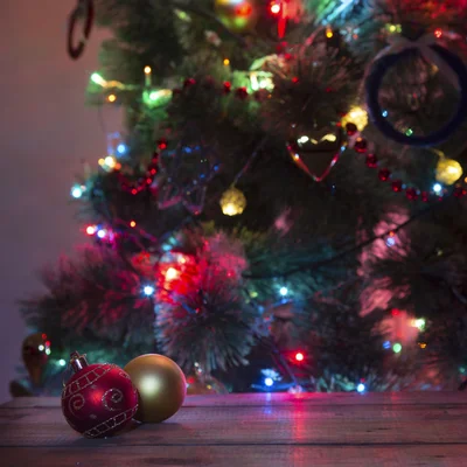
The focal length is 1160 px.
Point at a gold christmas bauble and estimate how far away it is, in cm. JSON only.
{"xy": [157, 387], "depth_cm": 104.5}
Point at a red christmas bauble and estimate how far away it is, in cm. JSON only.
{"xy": [98, 398], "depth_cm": 98.9}
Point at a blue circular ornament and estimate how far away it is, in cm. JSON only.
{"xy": [382, 114], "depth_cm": 123.4}
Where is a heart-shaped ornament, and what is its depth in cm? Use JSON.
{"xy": [316, 150], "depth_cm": 123.5}
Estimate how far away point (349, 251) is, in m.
1.359
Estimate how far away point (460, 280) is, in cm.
131.5
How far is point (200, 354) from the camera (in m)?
1.255
